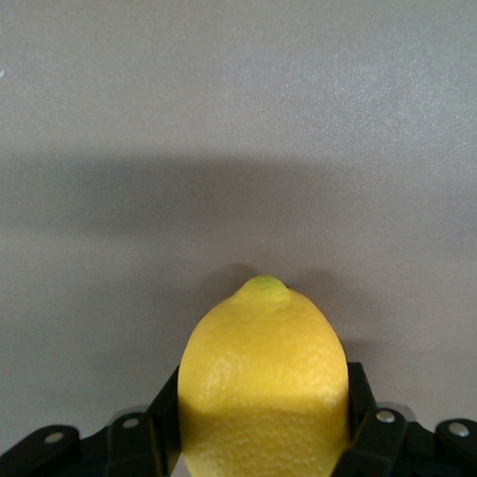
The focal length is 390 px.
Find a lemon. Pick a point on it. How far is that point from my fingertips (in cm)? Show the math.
Where the fingertips would meet: at (269, 380), depth ≈ 16.4 cm
Lemon: at (262, 383), depth ≈ 11.4 cm
Forward = object depth − fingertip depth = 11.4 − 16.4 = -5.0 cm
Right of the fingertips ≈ 0.1 cm
Down from the fingertips ≈ -1.7 cm
Distance = √(forward² + right² + down²) = √((-5.0)² + 0.1² + (-1.7)²) = 5.3 cm
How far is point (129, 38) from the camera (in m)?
0.143
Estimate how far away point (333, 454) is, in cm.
11.9
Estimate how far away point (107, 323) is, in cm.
16.9
